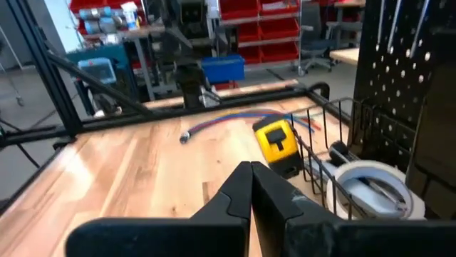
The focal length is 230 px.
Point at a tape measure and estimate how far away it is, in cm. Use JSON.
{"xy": [273, 130], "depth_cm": 31.5}
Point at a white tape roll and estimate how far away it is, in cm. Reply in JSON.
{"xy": [374, 170], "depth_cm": 29.4}
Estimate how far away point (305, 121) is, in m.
0.57
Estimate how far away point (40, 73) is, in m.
0.58
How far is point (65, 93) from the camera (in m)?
0.63
